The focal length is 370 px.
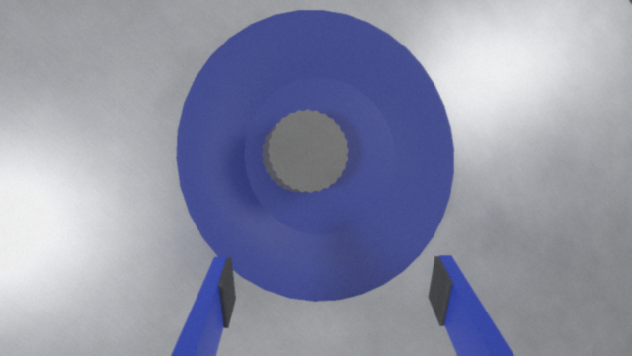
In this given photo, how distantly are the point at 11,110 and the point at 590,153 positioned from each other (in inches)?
18.87

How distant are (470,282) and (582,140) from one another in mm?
184

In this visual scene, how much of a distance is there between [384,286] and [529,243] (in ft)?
0.49

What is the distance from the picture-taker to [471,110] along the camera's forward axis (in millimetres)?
331

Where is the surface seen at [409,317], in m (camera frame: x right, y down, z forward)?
(0.076, 0.114, 0.306)

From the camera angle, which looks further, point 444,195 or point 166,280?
point 444,195

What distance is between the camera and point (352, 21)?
0.28m

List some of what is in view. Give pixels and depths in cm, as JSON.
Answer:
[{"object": "plate", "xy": [375, 181], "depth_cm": 29.7}, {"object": "cap", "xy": [305, 151], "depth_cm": 25.3}]

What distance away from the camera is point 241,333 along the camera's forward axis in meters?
0.27

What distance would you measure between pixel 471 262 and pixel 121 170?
0.937ft

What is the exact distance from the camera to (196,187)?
0.25m

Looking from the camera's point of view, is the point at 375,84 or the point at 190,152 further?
the point at 375,84

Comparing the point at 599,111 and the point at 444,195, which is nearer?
the point at 444,195

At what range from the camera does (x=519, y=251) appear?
340 mm

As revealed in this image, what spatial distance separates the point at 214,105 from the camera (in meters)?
0.25

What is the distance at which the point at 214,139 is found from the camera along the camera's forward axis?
25.5 centimetres

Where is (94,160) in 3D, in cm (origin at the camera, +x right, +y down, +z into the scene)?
(-14.5, -1.1, 24.5)

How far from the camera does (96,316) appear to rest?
0.24m
